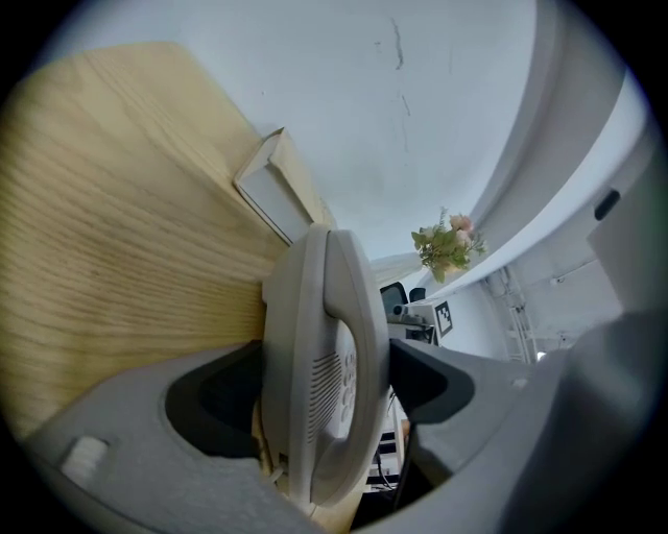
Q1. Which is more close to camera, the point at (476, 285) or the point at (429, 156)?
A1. the point at (429, 156)

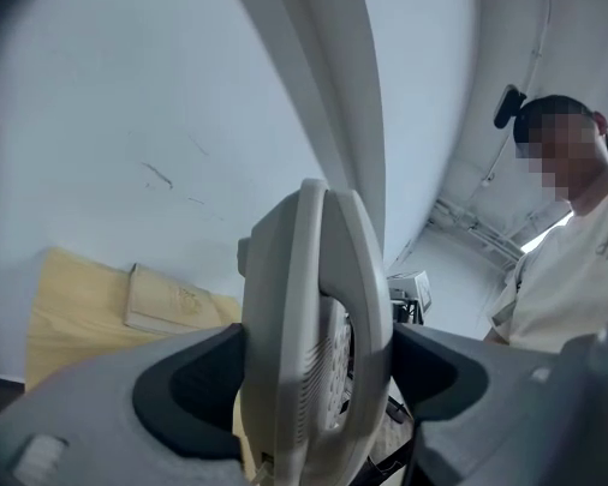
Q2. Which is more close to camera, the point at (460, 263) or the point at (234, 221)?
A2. the point at (234, 221)

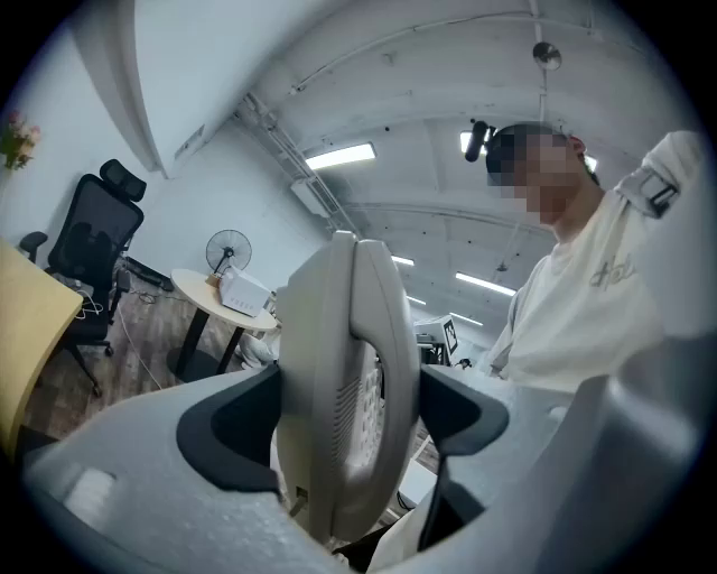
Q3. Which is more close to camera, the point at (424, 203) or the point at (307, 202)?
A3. the point at (424, 203)

